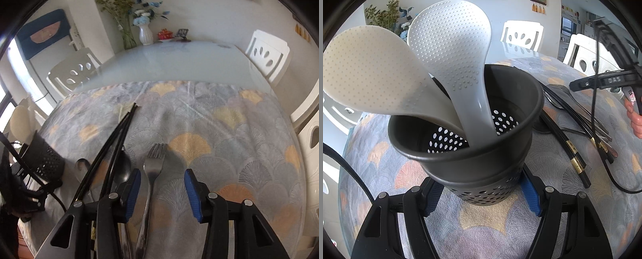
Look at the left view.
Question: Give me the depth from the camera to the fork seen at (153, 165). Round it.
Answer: The depth is 15 cm.

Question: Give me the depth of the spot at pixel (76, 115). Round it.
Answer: The depth is 28 cm.

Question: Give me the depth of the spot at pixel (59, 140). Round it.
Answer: The depth is 24 cm.

